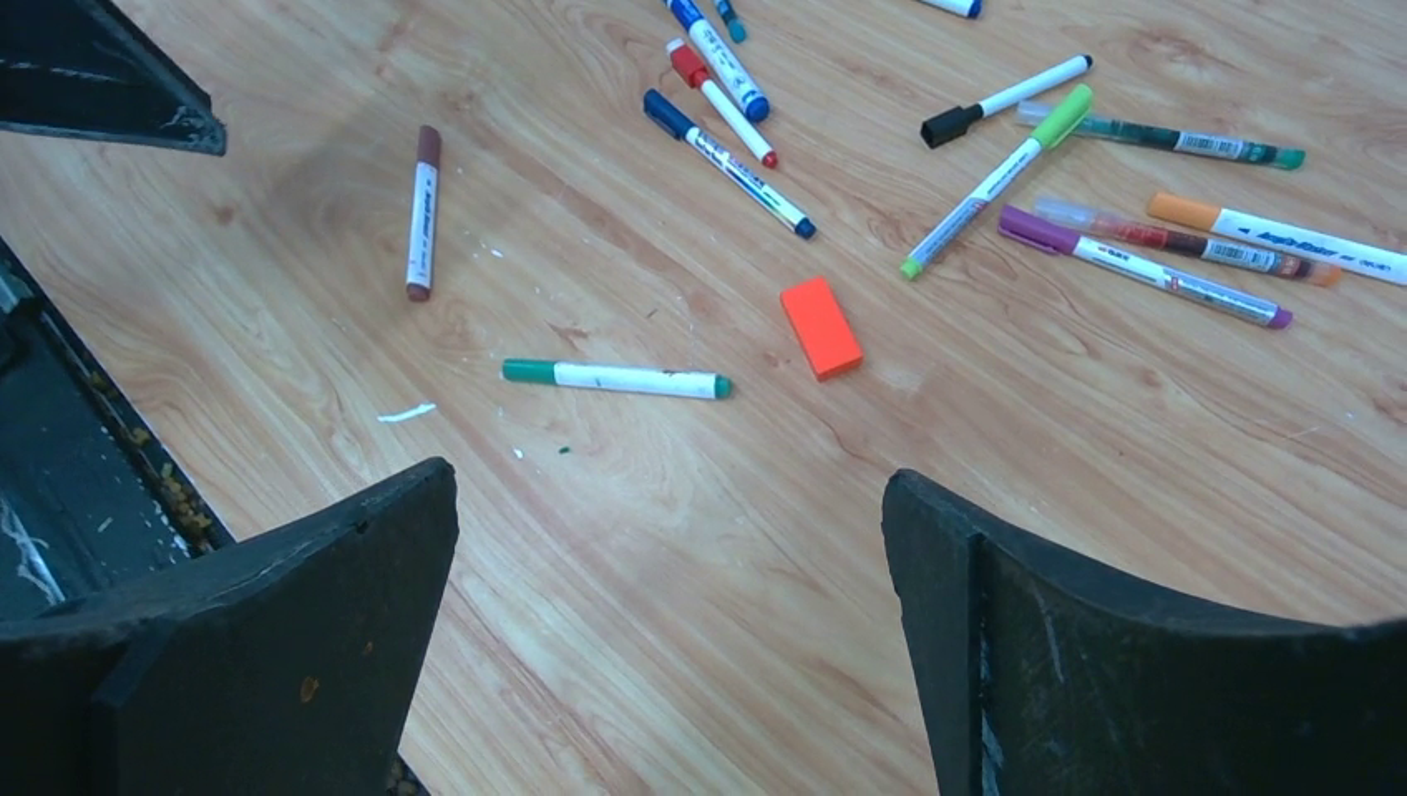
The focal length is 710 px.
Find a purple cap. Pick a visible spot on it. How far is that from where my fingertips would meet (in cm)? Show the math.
Where the fingertips would meet: at (668, 480), depth: about 14.9 cm
Purple cap: at (1027, 228), depth: about 36.6 cm
Ahead = object depth - fingertip depth = 36.6 - 14.9 = 21.7 cm
Right of the fingertips: about 17.7 cm
Down from the fingertips: about -10.4 cm
Distance = sqrt(ahead^2 + right^2 + down^2) = sqrt(21.7^2 + 17.7^2 + (-10.4)^2) = 29.9 cm
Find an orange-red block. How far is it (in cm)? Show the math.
Position in the image: (828, 340)
Edge pixels: (798, 283), (843, 372)
Size in the image = sqrt((843 - 798)^2 + (372 - 283)^2) = 100 px
Physical size: about 5.3 cm
Depth = focal length * physical size / size in the image = 710 * 5.3 / 100 = 37.6 cm
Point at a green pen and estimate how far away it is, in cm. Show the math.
Position in the image: (1062, 120)
Edge pixels: (907, 275), (1091, 91)
Size in the image = sqrt((1091 - 907)^2 + (275 - 91)^2) = 260 px
Physical size: about 14.1 cm
Depth = focal length * physical size / size in the image = 710 * 14.1 / 260 = 38.5 cm
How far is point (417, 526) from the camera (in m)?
0.13
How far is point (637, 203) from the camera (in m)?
0.42
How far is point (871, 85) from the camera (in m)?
0.42
